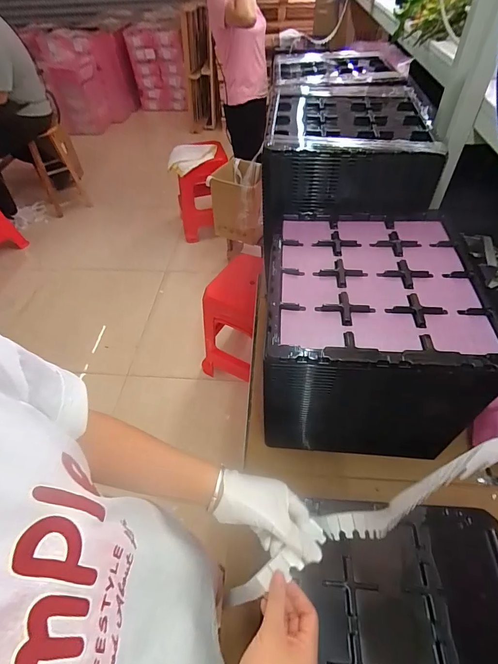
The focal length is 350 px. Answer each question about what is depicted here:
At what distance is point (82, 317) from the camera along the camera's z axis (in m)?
2.484

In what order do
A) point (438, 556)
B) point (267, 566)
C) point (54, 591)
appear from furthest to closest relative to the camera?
point (438, 556) > point (267, 566) > point (54, 591)

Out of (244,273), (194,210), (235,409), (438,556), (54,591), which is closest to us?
(54,591)

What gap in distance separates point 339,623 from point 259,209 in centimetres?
158.4

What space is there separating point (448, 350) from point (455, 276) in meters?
0.157

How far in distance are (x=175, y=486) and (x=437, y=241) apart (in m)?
0.585

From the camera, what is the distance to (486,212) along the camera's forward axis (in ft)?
2.743

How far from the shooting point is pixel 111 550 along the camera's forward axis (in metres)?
0.267

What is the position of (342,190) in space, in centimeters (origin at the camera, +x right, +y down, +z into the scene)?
(19.1, -28.9, 70.8)

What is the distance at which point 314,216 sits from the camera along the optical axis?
684 millimetres

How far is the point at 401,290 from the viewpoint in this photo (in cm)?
54.3

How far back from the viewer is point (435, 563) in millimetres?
477

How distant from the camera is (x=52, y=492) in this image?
23.7 cm

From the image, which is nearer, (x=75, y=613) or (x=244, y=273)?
(x=75, y=613)

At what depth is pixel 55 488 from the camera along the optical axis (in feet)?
0.789

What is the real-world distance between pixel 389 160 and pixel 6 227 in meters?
2.336

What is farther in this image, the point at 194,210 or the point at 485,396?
the point at 194,210

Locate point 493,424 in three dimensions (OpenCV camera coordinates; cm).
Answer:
(43.2, 16.4, 61.2)

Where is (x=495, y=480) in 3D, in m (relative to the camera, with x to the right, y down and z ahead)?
(0.454, 0.273, 0.637)

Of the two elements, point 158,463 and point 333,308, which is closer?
point 158,463

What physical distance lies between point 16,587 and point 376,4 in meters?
1.829

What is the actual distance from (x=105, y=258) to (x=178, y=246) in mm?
524

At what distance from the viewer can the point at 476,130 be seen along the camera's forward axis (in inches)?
24.22
